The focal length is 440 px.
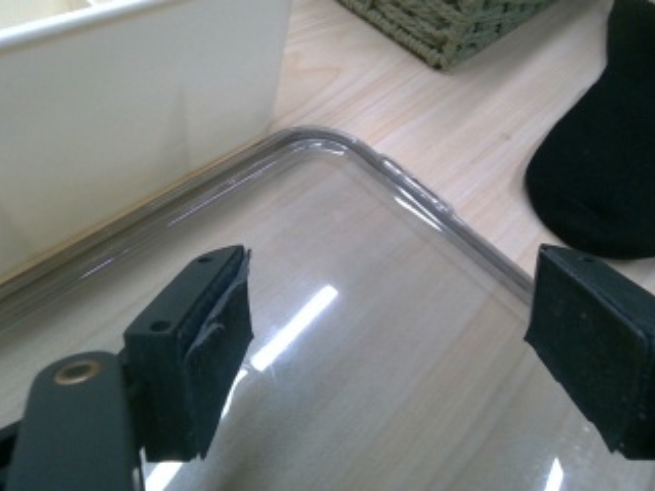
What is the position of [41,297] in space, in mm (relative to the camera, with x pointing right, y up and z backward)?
(-89, -16, -141)

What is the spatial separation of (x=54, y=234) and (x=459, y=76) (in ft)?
0.696

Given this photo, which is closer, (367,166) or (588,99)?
(367,166)

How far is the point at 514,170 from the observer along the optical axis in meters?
0.212

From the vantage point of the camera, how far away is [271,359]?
0.143 m

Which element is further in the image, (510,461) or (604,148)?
(604,148)

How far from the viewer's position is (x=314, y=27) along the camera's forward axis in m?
0.247

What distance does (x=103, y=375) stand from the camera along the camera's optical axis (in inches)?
2.52

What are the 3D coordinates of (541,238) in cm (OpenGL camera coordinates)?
(9.5, 0.3, -19.2)

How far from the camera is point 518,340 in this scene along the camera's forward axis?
0.161 meters

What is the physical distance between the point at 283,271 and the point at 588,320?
0.104 m

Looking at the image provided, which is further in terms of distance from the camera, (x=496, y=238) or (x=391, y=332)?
(x=496, y=238)

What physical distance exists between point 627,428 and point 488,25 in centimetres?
23.8

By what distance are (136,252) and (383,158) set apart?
109 millimetres

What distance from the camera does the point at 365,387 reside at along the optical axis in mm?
143

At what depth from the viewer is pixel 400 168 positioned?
196 millimetres

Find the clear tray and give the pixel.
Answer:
[365, 307]

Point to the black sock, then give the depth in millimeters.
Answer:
[629, 154], 226 millimeters

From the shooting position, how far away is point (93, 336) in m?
0.138
